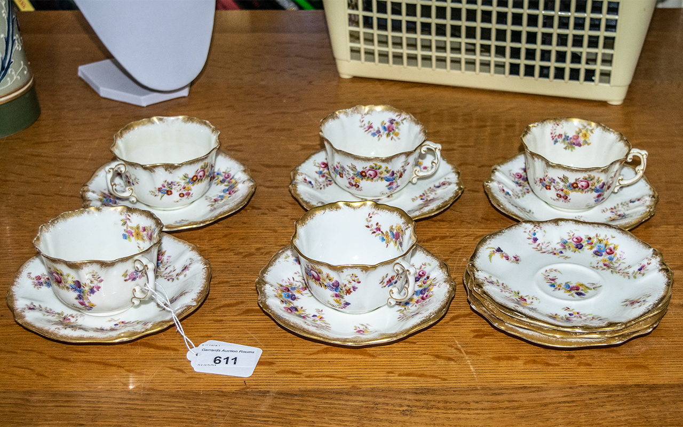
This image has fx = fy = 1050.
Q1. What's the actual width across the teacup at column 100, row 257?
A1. I'd say 7.6cm.

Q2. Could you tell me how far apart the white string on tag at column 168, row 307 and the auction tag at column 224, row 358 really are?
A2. Looks like 5.3cm.

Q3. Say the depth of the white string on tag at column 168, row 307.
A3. 70.3cm from the camera.

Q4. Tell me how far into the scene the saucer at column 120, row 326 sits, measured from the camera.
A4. 69.9cm.

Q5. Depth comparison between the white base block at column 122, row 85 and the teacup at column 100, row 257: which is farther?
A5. That's the white base block.

